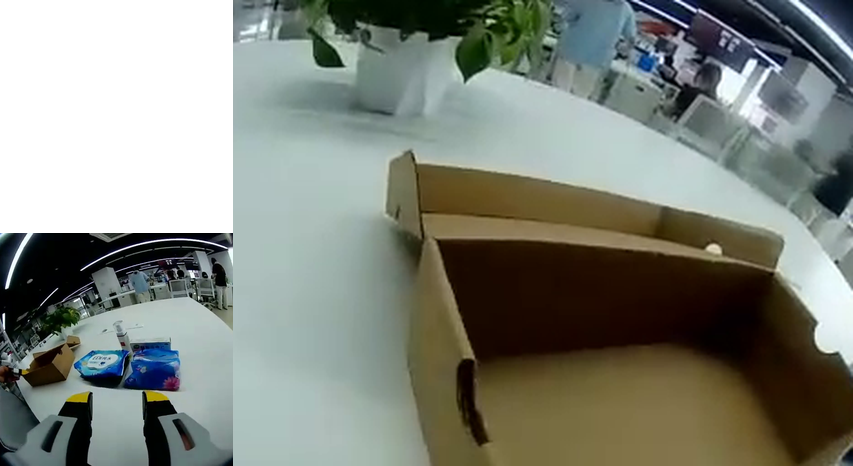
Depth-wise, which is further back, the brown cardboard shoe box at (632,390) or the spot at pixel (779,184)? spot at pixel (779,184)
Depth of the spot at pixel (635,221) from the viewer (inches)? No need to be exact. 16
Camera distance of the spot at pixel (452,414) (inches)? No need to be exact. 5
I want the one farther from the camera, the spot at pixel (732,397) or the spot at pixel (564,164). spot at pixel (564,164)
I want to know how far the spot at pixel (595,432) is from the camera. I need it in inches. No need to be exact. 8
Find the distance between the spot at pixel (486,381) and the camera. I need it in inches. No need to be exact. 8
